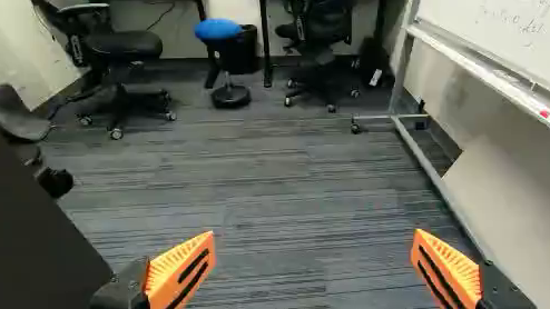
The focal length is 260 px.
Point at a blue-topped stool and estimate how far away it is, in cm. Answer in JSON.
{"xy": [228, 39], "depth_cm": 179.6}
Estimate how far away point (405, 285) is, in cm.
103.1
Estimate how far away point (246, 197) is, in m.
1.371
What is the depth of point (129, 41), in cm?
165.6
